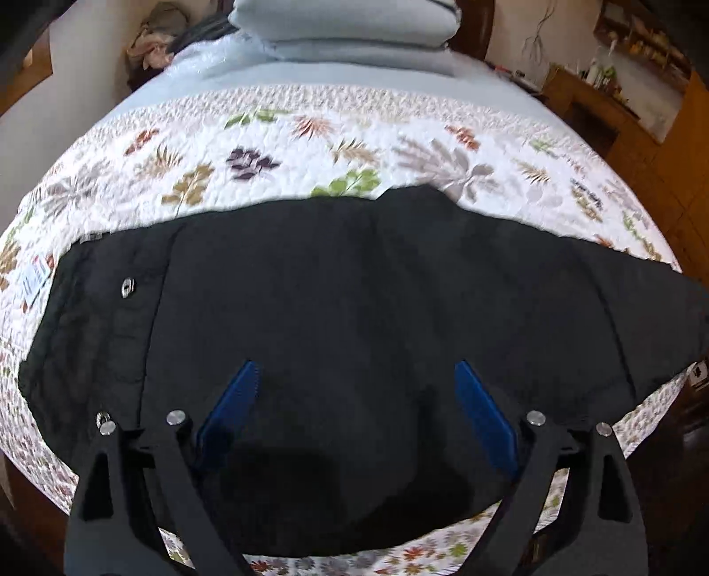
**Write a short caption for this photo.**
Dark garment laid on a bed

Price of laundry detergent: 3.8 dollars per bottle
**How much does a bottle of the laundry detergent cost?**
3.8 dollars

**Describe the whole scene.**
A black piece of clothing is spread across a bed with a white, leaf-patterned cover. Two dark gripper arms with blue tips reach in from the bottom of the view. Behind them are folded pale bedding at the far end of the bed and wooden furniture on the right.

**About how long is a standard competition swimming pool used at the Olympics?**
An Olympic swimming pool is 50 metres long.

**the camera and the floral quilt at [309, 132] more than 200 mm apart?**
yes

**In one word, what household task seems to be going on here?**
Folding

